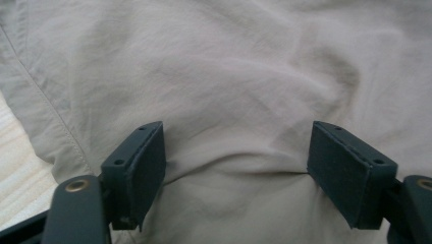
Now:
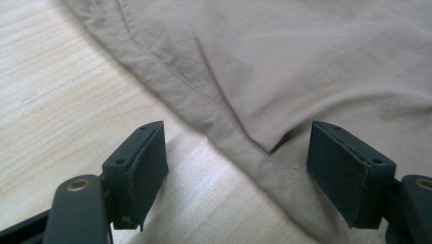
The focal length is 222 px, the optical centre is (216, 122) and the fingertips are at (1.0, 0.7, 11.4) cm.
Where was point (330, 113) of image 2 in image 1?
[264, 89]
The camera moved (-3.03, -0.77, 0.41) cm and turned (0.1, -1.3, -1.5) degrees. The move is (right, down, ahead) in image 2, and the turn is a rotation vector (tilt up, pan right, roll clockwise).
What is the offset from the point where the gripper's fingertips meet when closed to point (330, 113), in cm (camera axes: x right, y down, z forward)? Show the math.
Same point in image 1: (264, 89)
Lens distortion: small
Corrected for the turn = (264, 89) rotated by (-0.1, 1.3, 1.5) degrees = (270, 91)
Parallax in x = 270 - 330 = -60 px
Pixels from centre = 270 - 216 = 54 px
Depth = (focal length * move right - pixels from centre * move ahead) / parallax = (222 * (-3.03) - 54 * 0.41) / (-60) = (-672.66 - 22.14) / (-60) = -694.8 / (-60) = 11.6 cm
Right of the camera = (x - centre x) * depth / focal length = (330 - 216) * 11.6 / 222 = 6.0 cm
Down from the camera = (y - centre y) * depth / focal length = (113 - 122) * 11.6 / 222 = -0.5 cm
Offset = (right, down, depth) - fingertips = (6.0, -0.5, 11.6) - (1.0, 0.7, 11.4) = (5.0, -1.2, 0.2) cm
Would the fingertips close on that exact spot? no
